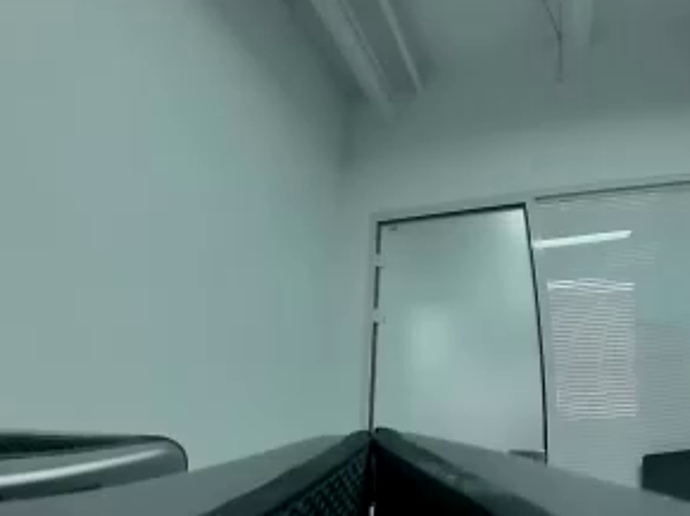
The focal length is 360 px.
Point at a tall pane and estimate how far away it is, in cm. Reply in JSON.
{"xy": [458, 334], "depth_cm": 187.2}
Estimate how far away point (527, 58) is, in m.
2.343
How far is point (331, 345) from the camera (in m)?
2.077
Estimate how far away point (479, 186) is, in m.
2.115
